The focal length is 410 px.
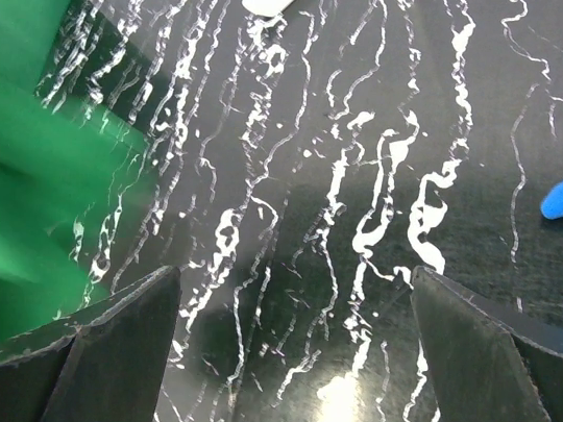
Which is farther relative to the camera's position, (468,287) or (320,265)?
(320,265)

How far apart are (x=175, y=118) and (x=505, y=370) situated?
445mm

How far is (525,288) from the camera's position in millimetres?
231

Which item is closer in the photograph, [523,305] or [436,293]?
[436,293]

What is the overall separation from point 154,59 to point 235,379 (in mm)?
429

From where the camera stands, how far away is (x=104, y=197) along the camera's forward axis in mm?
473

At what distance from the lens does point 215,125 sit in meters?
0.430

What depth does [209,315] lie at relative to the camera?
33.4 centimetres

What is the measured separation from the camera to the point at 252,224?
35.1 centimetres

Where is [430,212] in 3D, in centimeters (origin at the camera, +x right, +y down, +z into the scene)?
(10.3, 0.1, 27.9)

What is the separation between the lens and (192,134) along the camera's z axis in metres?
0.443

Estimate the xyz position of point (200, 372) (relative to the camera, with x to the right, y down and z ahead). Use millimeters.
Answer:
(-63, 125, 314)

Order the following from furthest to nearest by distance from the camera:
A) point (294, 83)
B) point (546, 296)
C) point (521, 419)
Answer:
point (294, 83) > point (546, 296) > point (521, 419)

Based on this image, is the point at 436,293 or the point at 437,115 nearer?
the point at 436,293

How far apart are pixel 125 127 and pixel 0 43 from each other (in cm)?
33.8

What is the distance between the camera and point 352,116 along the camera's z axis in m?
0.348

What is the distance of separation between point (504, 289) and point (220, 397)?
20.9 cm

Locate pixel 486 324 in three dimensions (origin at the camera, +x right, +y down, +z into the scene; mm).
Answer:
(46, 25, 88)

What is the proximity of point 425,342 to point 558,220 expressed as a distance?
16.5 centimetres

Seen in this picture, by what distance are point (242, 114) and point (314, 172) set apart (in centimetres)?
12.0

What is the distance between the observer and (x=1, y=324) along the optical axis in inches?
16.36

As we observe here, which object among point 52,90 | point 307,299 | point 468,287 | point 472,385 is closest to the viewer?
point 472,385

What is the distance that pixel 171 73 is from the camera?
1.686 ft
